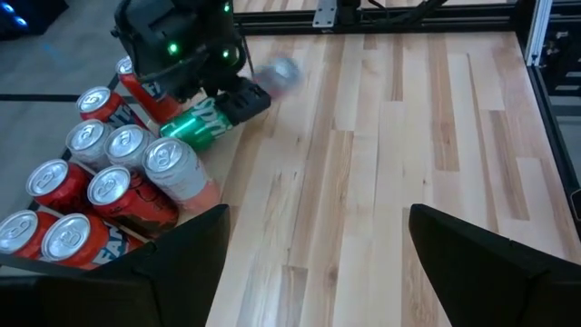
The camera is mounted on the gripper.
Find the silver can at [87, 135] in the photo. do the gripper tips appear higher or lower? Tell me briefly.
In the photo, the gripper tips appear lower than the silver can at [87, 135].
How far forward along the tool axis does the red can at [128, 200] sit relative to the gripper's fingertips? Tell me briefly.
Around 8.6 in to go.
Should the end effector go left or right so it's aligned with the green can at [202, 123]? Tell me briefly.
Left, I think.
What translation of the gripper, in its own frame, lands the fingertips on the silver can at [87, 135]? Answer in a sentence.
Shift 11.8 in to the left, 1.8 in down and 11.8 in forward.
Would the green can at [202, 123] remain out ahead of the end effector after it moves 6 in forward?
Yes.
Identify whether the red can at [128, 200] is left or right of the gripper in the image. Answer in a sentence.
I'd say left.
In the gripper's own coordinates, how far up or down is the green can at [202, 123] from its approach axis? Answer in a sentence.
For the arm to point straight at the green can at [202, 123], its up/down shift in gripper coordinates is 1.3 in down.
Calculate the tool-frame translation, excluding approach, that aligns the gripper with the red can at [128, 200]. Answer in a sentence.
The alignment correction needed for the red can at [128, 200] in the gripper's own frame is 8.3 in to the left and 4.1 in down.
